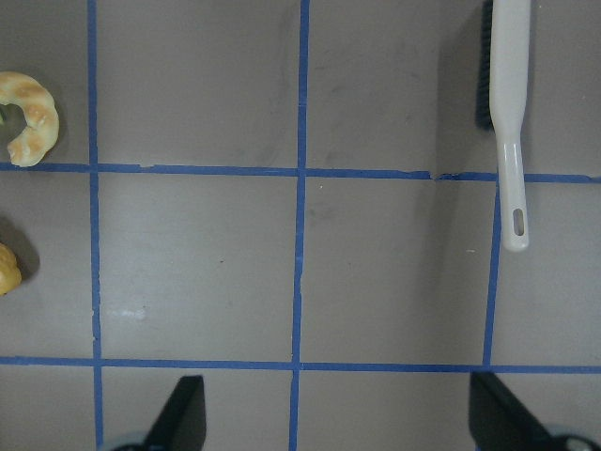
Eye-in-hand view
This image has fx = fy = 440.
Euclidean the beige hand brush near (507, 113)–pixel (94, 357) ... 0.550 m
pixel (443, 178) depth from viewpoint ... 0.513 m
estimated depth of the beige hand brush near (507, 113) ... 0.452 m
